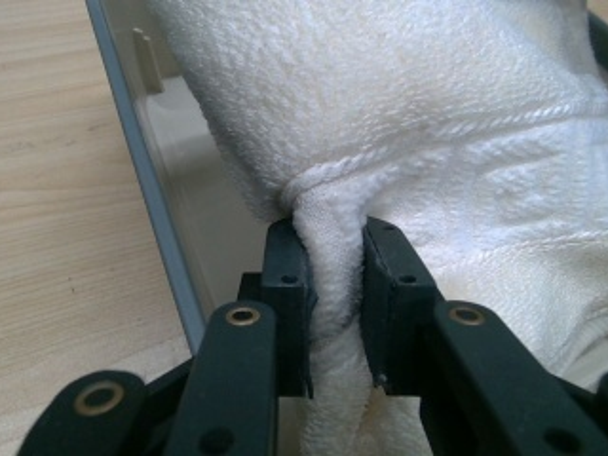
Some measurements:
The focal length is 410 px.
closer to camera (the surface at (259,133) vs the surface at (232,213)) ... The surface at (259,133).
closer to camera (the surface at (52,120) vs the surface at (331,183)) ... The surface at (331,183).
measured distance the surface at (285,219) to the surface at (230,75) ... 0.039m.
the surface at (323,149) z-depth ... 0.099m.
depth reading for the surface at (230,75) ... 0.095m.
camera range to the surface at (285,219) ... 0.111m.
